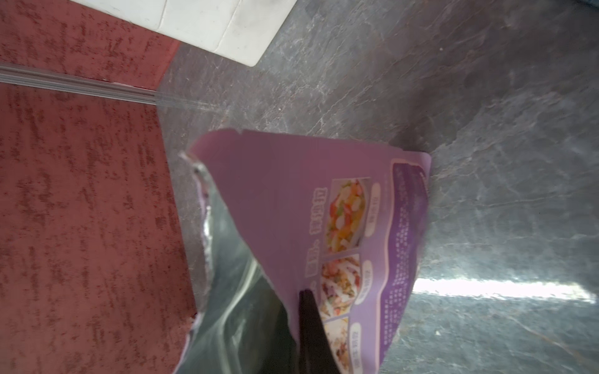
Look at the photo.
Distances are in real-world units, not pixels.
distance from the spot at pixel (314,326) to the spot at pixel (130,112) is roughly 0.889 m
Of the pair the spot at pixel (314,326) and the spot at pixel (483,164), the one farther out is the spot at pixel (483,164).
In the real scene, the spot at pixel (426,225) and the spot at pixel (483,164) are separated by 0.076 m, point to point.
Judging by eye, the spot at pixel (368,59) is 0.252 m from the camera.
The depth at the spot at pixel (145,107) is 0.743 m.
